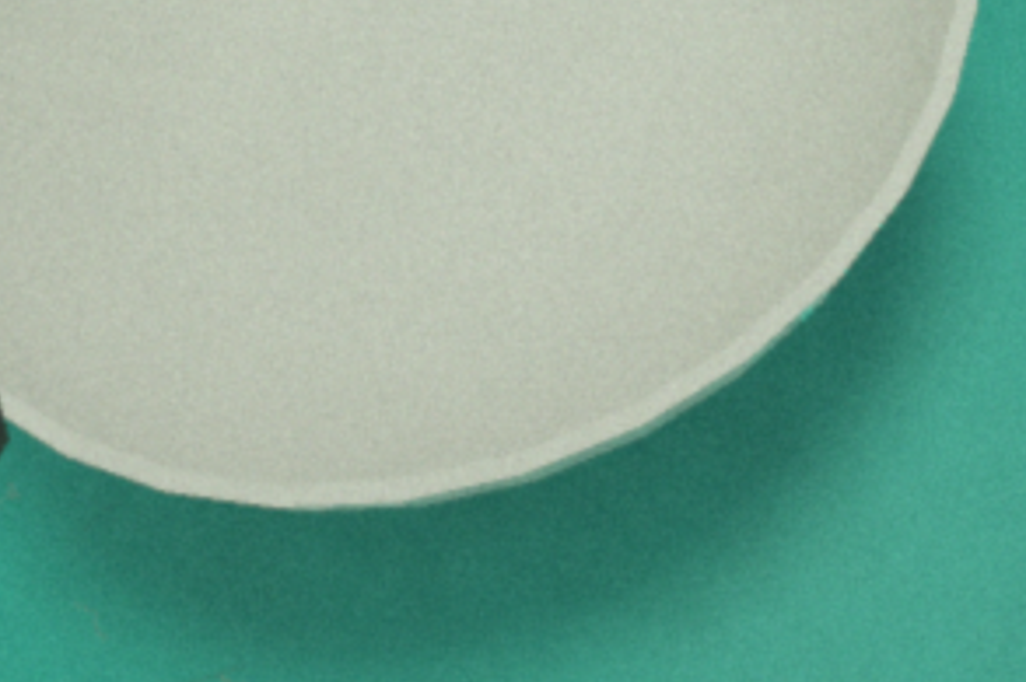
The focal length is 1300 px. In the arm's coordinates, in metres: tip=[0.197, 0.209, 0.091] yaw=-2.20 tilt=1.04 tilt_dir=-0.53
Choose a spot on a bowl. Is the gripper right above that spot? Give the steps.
Bowl: at (418, 43)
Going straight down, the gripper lands at: (694, 656)
Error right in the image ≈ -0.055 m
Error up in the image ≈ 0.125 m
Image right, in the arm's axes = (cos(yaw), sin(yaw)) = (cos(-2.20), sin(-2.20)) = (-0.589, -0.808)
Image up, in the arm's axes = (-sin(yaw), cos(yaw)) = (0.808, -0.589)
Move = error right * image right + error up * image up = -0.055 * (-0.589, -0.808) + 0.125 * (0.808, -0.589) = (0.133, -0.029) m
New position = tip + move = (0.197, 0.209) + (0.133, -0.029) = (0.330, 0.180) m
Length of the move = sqrt(0.133^2 + (-0.029)^2) = 0.136 m
Lined up (within 0.02 m)? 0.136 >= 0.02, so no
